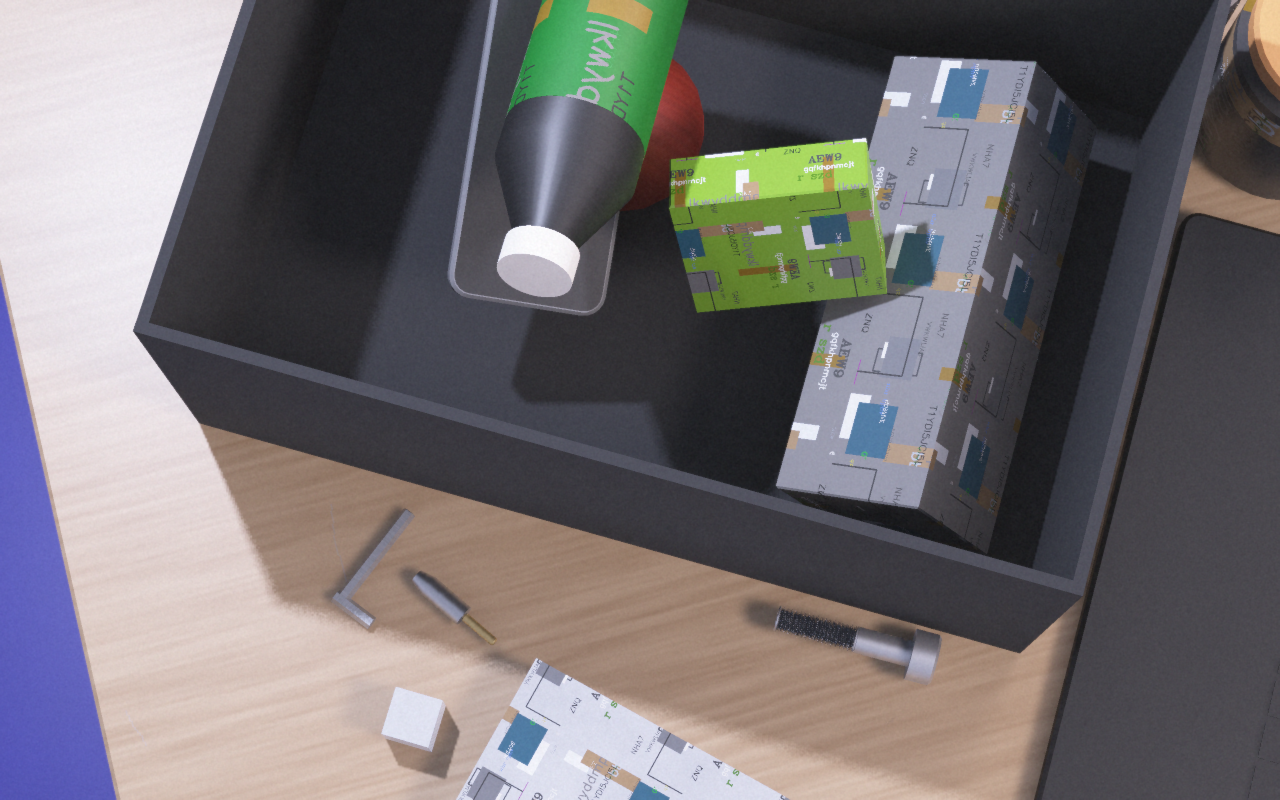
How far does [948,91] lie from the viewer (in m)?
1.186

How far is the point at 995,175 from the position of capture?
1159 mm

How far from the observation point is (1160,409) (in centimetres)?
122.2

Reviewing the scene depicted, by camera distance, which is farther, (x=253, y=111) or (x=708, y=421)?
(x=708, y=421)

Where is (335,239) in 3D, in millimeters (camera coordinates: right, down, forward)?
(-138, -73, 1247)

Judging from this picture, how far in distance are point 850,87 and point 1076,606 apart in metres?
0.259

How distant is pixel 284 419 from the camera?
3.806 feet

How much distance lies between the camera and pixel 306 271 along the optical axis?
124.4 cm

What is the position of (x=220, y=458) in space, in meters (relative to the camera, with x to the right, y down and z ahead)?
(-0.188, 0.026, 1.227)

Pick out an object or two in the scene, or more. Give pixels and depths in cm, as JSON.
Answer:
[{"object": "box", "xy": [949, 305], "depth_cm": 114.9}]

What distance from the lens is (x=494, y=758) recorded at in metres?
1.176

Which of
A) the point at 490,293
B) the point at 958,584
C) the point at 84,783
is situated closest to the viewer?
the point at 958,584

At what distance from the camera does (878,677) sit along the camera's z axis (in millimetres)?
1207

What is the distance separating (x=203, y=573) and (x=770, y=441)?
0.259 metres

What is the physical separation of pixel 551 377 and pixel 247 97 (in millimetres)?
198

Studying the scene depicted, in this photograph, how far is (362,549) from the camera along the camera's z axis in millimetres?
1219

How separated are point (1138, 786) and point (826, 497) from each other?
18.9 cm

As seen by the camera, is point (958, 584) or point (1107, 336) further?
point (1107, 336)
